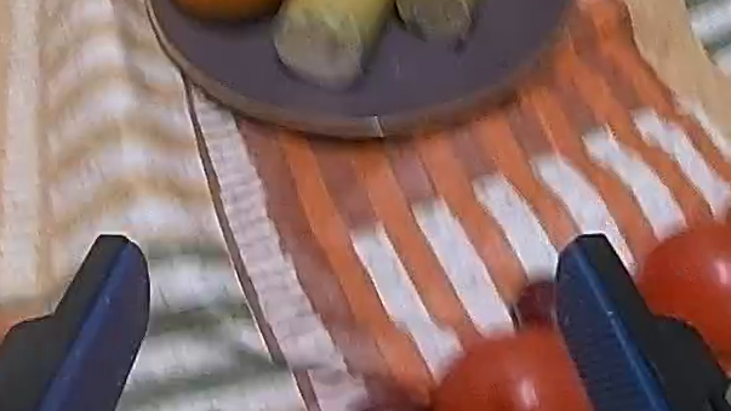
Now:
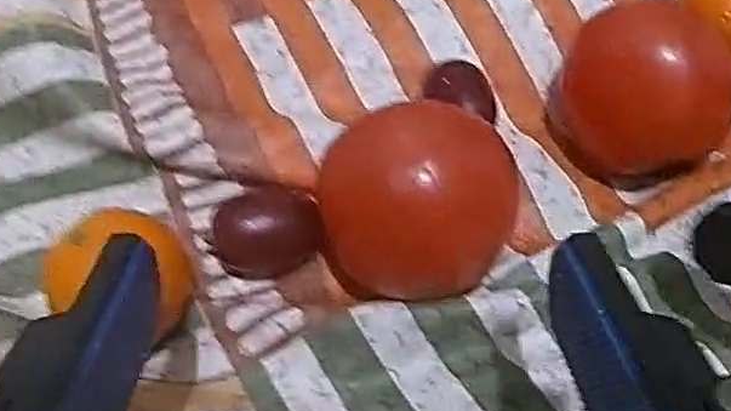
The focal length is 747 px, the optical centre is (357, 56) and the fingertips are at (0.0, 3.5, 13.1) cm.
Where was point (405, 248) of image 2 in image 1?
out of view
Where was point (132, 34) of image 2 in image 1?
[259, 241]
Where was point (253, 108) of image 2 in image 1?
[374, 318]
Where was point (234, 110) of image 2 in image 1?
[357, 320]
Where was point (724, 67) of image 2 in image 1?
out of view
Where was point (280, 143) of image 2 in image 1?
[399, 351]
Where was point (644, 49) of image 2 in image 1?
[707, 272]
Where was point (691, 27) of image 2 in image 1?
out of view
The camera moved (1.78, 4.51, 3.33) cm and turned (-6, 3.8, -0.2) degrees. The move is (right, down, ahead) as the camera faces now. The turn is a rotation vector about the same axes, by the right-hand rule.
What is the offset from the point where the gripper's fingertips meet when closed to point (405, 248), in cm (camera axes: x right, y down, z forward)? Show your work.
Same point in image 1: out of view, so can't triangulate
Depth by eye ~ 15.3 cm
Right of the camera = (x - centre x) * depth / focal length = (405 - 357) * 15.3 / 747 = 1.0 cm
Down from the camera = (y - centre y) * depth / focal length = (248 - 56) * 15.3 / 747 = 3.9 cm
From the fingertips = (right, down, depth) - fingertips = (1.0, 3.9, 15.3) - (0.0, 3.5, 13.1) = (1.0, 0.4, 2.2) cm
Between the fingers? no
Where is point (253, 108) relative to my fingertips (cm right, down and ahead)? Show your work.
Same point in image 1: (374, 318)
Lens distortion: too large to triangulate
Depth by eye ~ 20.4 cm
Right of the camera = (x - centre x) * depth / focal length = (253 - 357) * 20.4 / 747 = -2.8 cm
Down from the camera = (y - centre y) * depth / focal length = (108 - 56) * 20.4 / 747 = 1.4 cm
From the fingertips = (right, down, depth) - fingertips = (-2.8, 1.4, 20.4) - (0.0, 3.5, 13.1) = (-2.8, -2.1, 7.3) cm
Between the fingers? no
